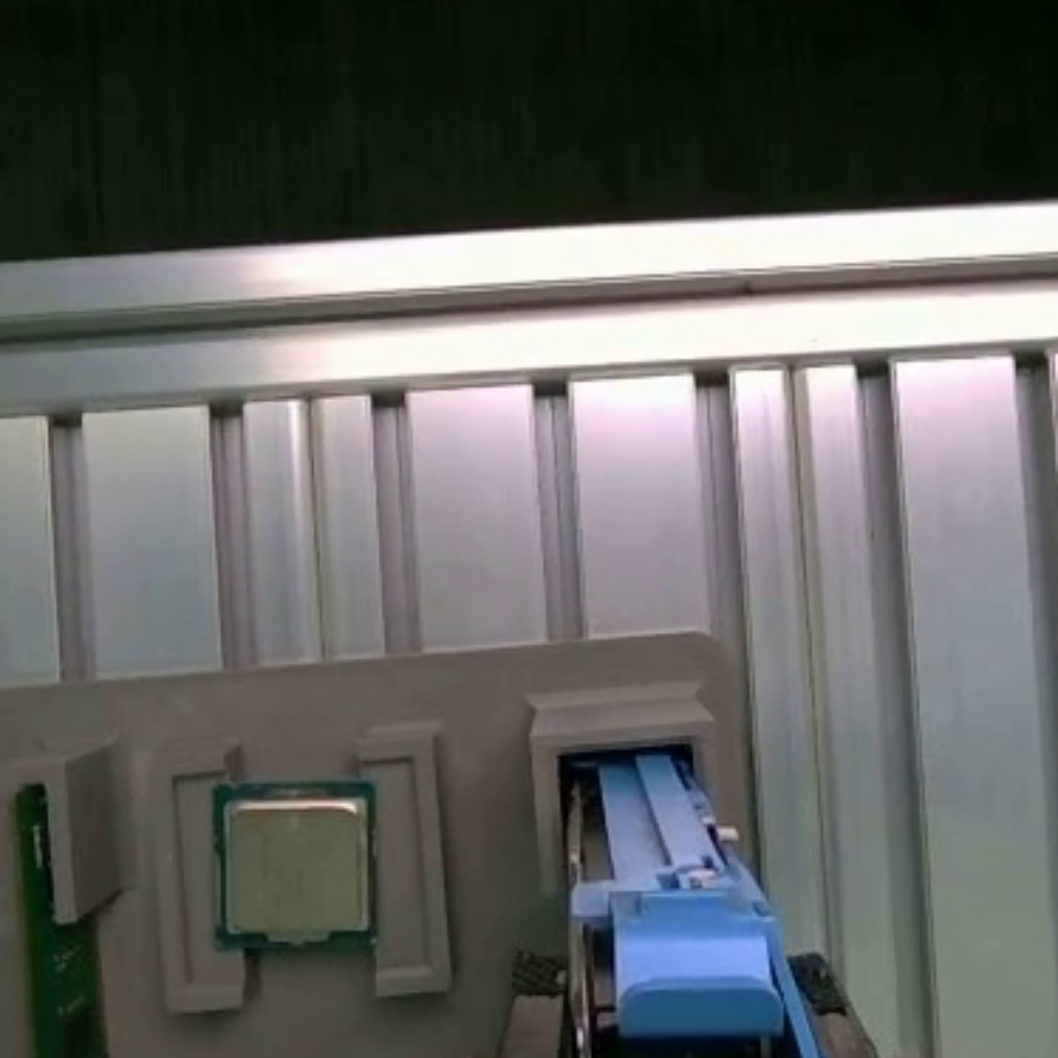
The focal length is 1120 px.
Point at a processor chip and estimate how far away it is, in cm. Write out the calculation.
Position in the image: (292, 844)
Opposite edges: (294, 785), (294, 946)
Apparent span = 946 − 785 = 161 px
Real span ≈ 3.6 cm
Distance from the camera = focal length × real span ÷ apparent span = 1120 × 3.6 ÷ 161 = 25.0 cm
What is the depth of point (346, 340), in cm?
27.1
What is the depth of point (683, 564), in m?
0.272
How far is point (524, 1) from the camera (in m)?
1.107
